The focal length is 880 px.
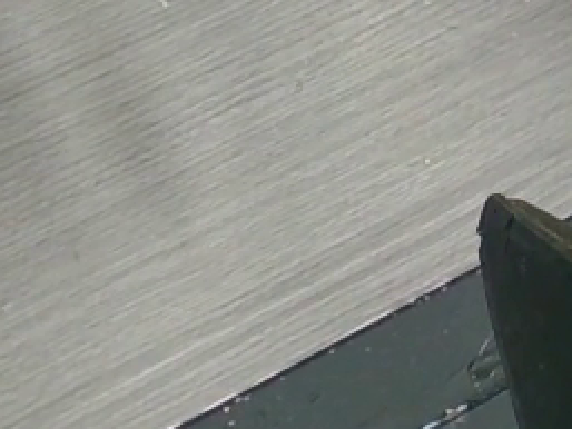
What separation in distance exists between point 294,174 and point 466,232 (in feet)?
0.30

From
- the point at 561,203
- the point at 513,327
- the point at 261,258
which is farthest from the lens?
the point at 561,203

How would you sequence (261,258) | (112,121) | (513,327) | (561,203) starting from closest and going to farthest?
1. (513,327)
2. (112,121)
3. (261,258)
4. (561,203)

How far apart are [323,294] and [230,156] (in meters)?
0.08

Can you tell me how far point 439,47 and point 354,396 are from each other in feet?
0.55

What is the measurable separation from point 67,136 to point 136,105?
0.106 feet

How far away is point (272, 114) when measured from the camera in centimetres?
39.2

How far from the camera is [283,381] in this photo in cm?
41.2

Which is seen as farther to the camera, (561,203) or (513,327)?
(561,203)

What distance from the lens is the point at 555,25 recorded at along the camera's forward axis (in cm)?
42.5

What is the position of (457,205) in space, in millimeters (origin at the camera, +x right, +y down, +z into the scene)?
(81, -5, 424)

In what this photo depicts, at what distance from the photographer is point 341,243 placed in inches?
16.16

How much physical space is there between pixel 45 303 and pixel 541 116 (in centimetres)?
24.9

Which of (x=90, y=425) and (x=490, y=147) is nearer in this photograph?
(x=90, y=425)

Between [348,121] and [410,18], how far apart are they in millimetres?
56

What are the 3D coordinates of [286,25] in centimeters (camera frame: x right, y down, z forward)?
(0.0, -8.5, 38.8)

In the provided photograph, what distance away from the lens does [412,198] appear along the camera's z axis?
41.7 cm

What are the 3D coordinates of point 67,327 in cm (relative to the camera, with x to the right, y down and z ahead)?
(-9.4, 4.8, 38.1)

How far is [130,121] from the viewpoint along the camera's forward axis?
0.38 meters

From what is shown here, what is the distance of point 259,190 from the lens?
1.298ft

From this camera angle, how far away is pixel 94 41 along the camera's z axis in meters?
0.36

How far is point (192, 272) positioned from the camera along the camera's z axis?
39.3cm

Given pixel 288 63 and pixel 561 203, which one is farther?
pixel 561 203
